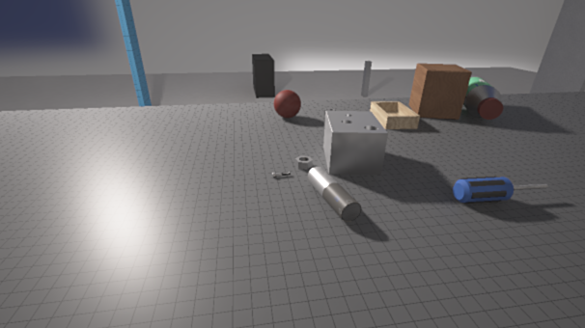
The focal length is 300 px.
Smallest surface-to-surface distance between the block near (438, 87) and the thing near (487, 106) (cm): 1.4
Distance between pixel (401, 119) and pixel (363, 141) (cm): 16.6
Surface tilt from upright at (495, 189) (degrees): 36
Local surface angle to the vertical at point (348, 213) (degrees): 1
